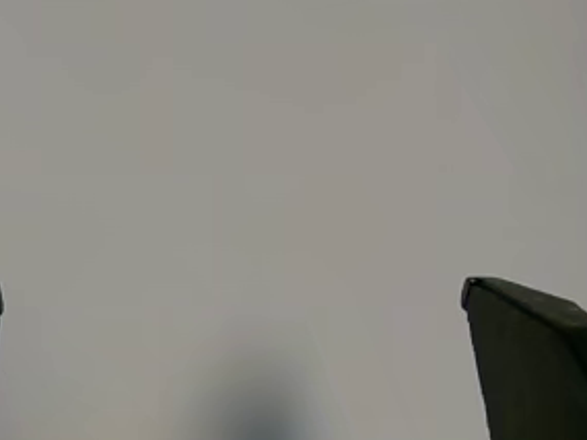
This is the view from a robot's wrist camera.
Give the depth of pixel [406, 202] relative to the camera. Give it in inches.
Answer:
8.9 inches
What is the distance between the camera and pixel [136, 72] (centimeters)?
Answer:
22.1 centimeters
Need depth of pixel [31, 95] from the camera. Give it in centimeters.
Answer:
20.5 centimeters
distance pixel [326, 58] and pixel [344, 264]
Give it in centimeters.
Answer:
7.3 centimeters
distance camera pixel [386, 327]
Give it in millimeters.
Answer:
199 millimeters
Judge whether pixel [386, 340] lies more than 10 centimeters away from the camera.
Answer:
yep
